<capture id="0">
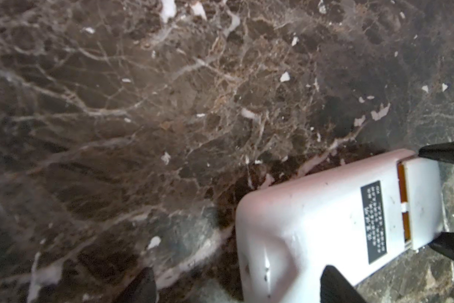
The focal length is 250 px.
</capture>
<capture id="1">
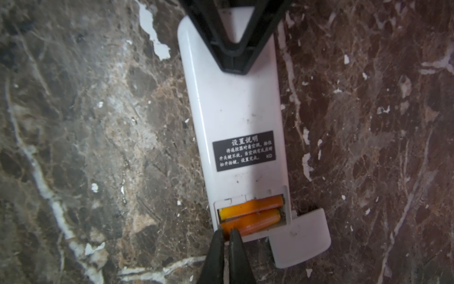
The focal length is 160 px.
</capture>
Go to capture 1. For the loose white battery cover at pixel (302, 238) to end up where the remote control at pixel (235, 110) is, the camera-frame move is 5.4 centimeters to the left, 8.5 centimeters up and 3.3 centimeters back.
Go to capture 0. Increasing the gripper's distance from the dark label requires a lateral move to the left.
